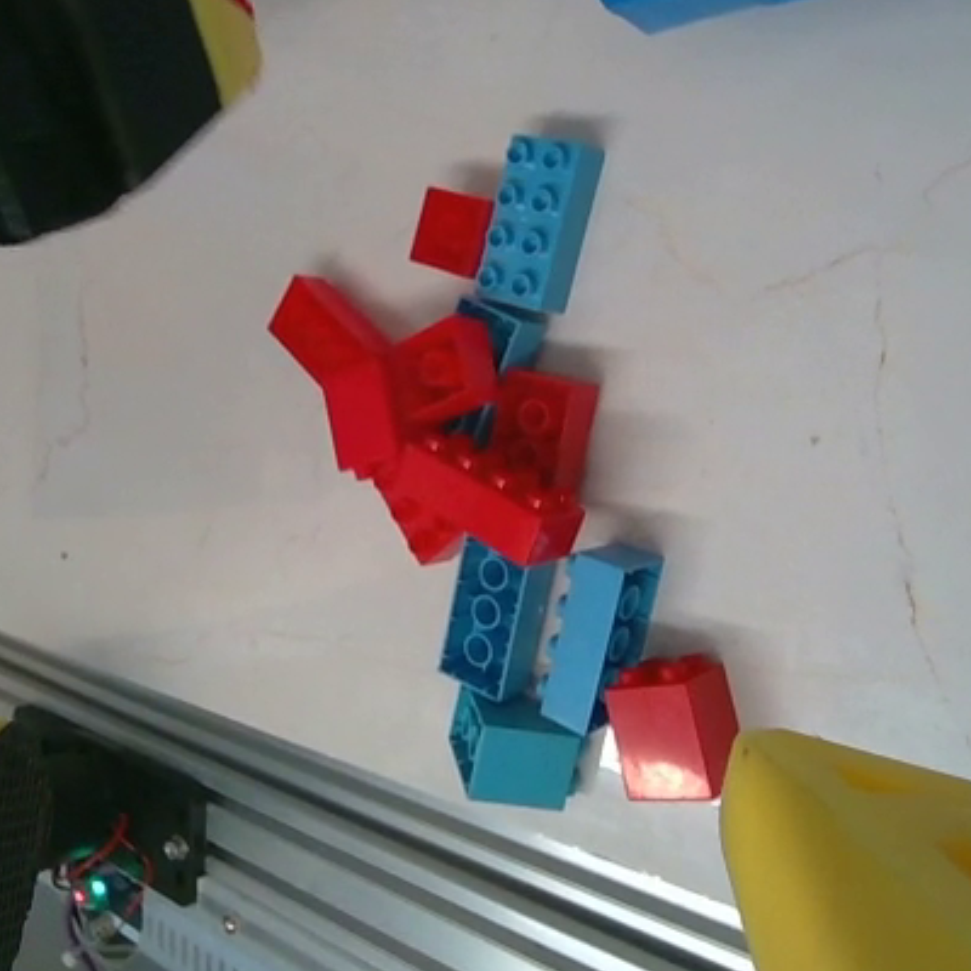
- If I put my fingers on the right side of the light blue brick at (498,595), from the camera's view, are they between the light blue brick at (498,595) and the red lego at (671,705)?
a) yes
b) no
- a) yes
- Turn this picture upside down. Is the light blue brick at (498,595) then on the left or right of the red lego at (671,705)?
a) right
b) left
- a) right
